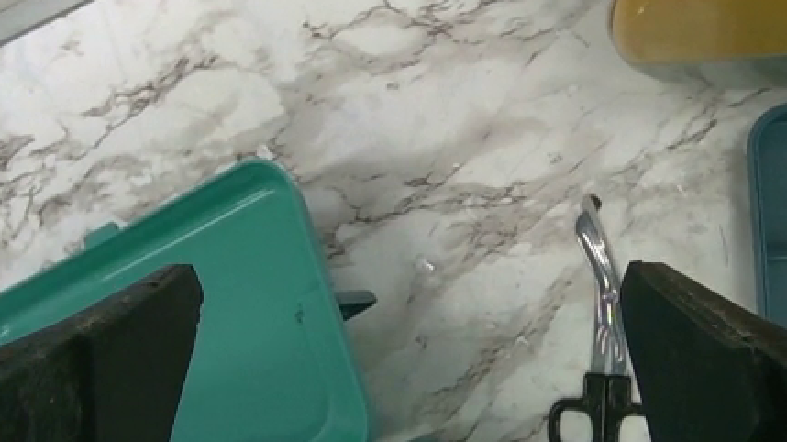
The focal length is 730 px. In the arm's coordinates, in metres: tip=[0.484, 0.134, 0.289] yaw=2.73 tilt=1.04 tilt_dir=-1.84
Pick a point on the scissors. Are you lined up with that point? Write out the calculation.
Scissors: at (608, 404)
Spot straight below the gripper: (531, 285)
Error right in the image ≈ 0.041 m
Error up in the image ≈ -0.065 m
Image right, in the arm's axes = (cos(yaw), sin(yaw)) = (cos(2.73), sin(2.73)) = (-0.916, 0.400)
Image up, in the arm's axes = (-sin(yaw), cos(yaw)) = (-0.400, -0.916)
Move = error right × image right + error up × image up = 0.041 × (-0.916, 0.400) + (-0.065) × (-0.400, -0.916) = (-0.012, 0.076) m
Target = tip + move = (0.484, 0.134) + (-0.012, 0.076) = (0.472, 0.210) m
Distance to move = √((-0.012)² + 0.076²) = 0.077 m
Lined up (within 0.02 m)? 0.077 ≥ 0.02, so no
